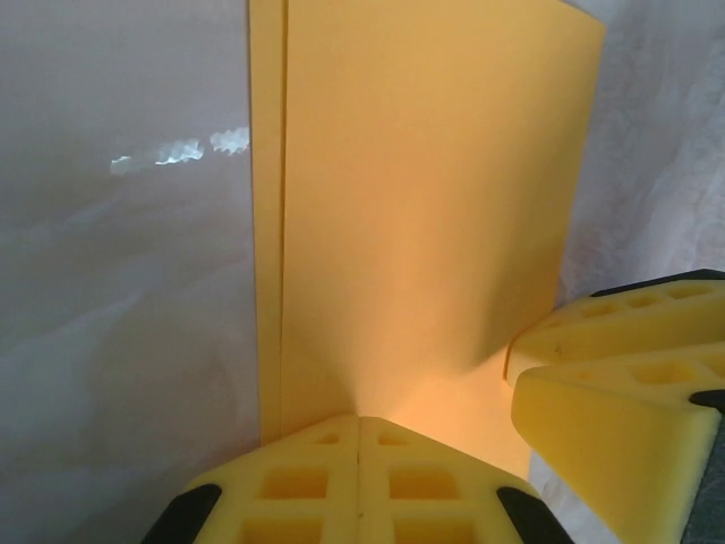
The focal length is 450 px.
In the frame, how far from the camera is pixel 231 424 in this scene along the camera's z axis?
76mm

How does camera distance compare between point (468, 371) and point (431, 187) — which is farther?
point (468, 371)

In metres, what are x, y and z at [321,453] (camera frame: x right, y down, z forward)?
(-0.006, 0.030, 0.074)

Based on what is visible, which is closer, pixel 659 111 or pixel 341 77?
pixel 341 77

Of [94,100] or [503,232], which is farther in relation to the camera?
[503,232]

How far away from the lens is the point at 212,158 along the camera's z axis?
0.063 metres

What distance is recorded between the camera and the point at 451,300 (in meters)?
0.104

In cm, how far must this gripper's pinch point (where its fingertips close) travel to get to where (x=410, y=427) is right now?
1.8

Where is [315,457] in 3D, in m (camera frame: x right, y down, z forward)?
(-0.006, 0.030, 0.073)

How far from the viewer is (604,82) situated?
125mm

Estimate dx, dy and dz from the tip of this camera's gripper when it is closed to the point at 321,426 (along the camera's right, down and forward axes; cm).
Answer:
(-0.7, -0.6, -0.9)

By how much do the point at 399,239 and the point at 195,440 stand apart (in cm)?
5.2

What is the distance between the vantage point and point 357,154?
78 mm

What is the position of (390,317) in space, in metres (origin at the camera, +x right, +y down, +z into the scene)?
(0.007, 0.009, 0.094)

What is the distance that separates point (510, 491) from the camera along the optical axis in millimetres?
63

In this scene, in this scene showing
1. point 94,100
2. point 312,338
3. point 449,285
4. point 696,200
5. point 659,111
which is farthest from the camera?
point 696,200

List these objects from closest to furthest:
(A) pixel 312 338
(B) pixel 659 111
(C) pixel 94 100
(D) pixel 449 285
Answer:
(C) pixel 94 100
(A) pixel 312 338
(D) pixel 449 285
(B) pixel 659 111

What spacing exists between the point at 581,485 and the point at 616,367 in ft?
0.078

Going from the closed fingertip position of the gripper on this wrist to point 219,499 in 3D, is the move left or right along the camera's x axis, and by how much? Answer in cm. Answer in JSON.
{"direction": "left", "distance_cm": 1.9}

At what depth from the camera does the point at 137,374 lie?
2.52 inches

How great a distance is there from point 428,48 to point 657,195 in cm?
13.6

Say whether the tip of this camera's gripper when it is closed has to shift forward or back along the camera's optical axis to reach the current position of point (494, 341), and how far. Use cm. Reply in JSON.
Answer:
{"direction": "forward", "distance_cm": 2.7}

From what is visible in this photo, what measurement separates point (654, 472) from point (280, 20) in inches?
3.49

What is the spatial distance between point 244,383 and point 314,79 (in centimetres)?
5.1

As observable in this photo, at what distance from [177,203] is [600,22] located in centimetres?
12.0

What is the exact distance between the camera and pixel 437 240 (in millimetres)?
97

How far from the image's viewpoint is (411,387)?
10.3 centimetres
